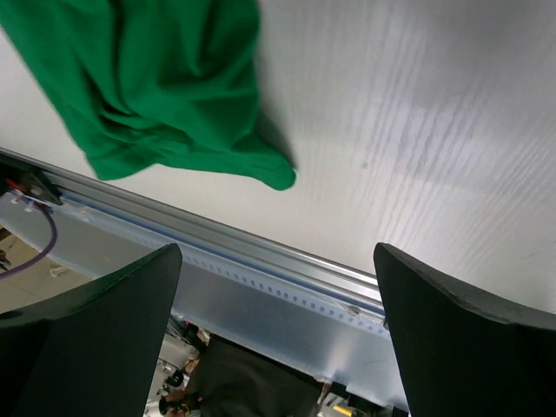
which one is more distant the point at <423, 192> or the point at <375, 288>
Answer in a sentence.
The point at <375, 288> is more distant.
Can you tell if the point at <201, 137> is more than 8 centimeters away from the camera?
yes
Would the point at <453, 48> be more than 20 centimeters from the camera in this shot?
no
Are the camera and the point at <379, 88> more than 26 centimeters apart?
no
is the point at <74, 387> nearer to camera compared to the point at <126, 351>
yes
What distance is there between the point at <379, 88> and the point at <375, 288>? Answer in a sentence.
The distance is about 19 centimeters.
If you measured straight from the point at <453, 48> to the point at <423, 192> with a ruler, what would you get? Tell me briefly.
Estimated: 8 centimeters.
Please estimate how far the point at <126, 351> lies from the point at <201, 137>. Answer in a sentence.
I'd say 11 centimeters.
